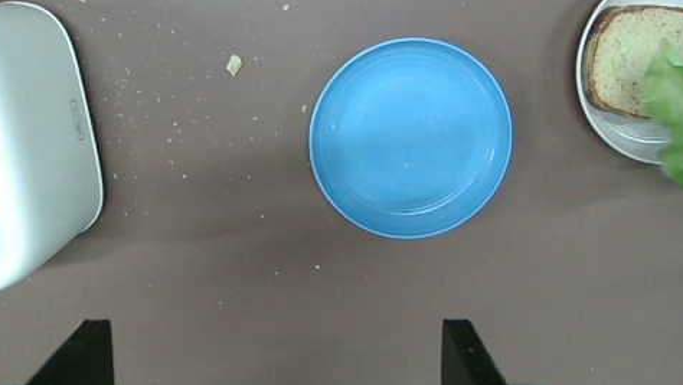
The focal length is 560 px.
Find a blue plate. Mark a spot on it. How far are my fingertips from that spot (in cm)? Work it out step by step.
Where the fingertips would meet: at (279, 331), depth ≈ 16.4 cm
Blue plate: at (411, 127), depth ≈ 56.1 cm
Forward = object depth - fingertip depth = 56.1 - 16.4 = 39.7 cm
Right of the fingertips ≈ 10.7 cm
Down from the fingertips ≈ -5.5 cm
Total distance = √(forward² + right² + down²) = √(39.7² + 10.7² + (-5.5)²) = 41.5 cm
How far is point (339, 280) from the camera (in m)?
0.59
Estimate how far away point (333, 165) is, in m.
0.56
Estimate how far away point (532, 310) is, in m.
0.60
